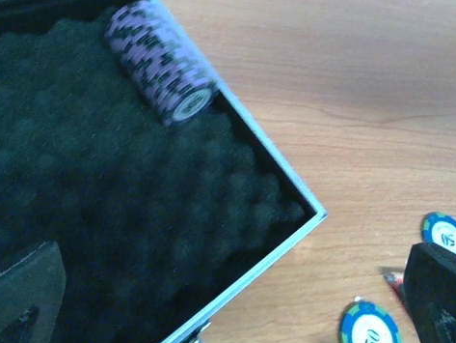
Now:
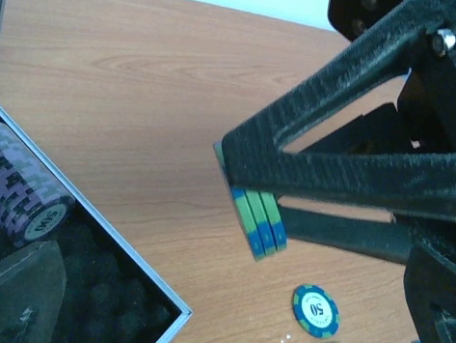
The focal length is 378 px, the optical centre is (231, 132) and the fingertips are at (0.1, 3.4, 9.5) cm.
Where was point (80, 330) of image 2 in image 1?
[219, 210]
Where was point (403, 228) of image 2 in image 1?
out of view
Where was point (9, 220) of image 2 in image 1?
[161, 98]
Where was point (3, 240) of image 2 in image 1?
[152, 117]
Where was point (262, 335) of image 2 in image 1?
[387, 252]
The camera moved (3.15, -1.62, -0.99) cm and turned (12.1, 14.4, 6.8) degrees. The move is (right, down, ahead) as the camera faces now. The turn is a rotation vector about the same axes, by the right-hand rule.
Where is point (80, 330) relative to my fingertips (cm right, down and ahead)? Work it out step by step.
Same point in image 1: (219, 210)
Lens distortion: small
Without the rotation = (219, 210) rotated by (-12.1, -14.4, -6.8) degrees = (132, 311)
Parallax in x = 132 - 80 = 52 px
Pixels from centre = 132 - 231 = -99 px
Depth = (focal length * move right - pixels from centre * move ahead) / parallax = (378 * 3.15 - (-99) * (-0.99)) / 52 = (1190.7 - 98.01) / 52 = 1092.69 / 52 = 21.0 cm
Right of the camera = (x - centre x) * depth / focal length = (80 - 231) * 21.0 / 378 = -8.4 cm
Down from the camera = (y - centre y) * depth / focal length = (330 - 132) * 21.0 / 378 = 11.0 cm
Offset = (right, down, depth) - fingertips = (-8.4, 11.0, 21.0) - (0.1, 3.4, 9.5) = (-8.5, 7.6, 11.5) cm
Is that point where the fingertips would close? no
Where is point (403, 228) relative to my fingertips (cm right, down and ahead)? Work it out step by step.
Same point in image 1: out of view, so can't triangulate
Depth: about 12.4 cm
Right of the camera = (x - centre x) * depth / focal length = (403 - 231) * 12.4 / 378 = 5.6 cm
Down from the camera = (y - centre y) * depth / focal length = (228 - 132) * 12.4 / 378 = 3.1 cm
Offset = (right, down, depth) - fingertips = (5.6, 3.1, 12.4) - (0.1, 3.4, 9.5) = (5.5, -0.3, 2.9) cm
Is that point where the fingertips would close? no
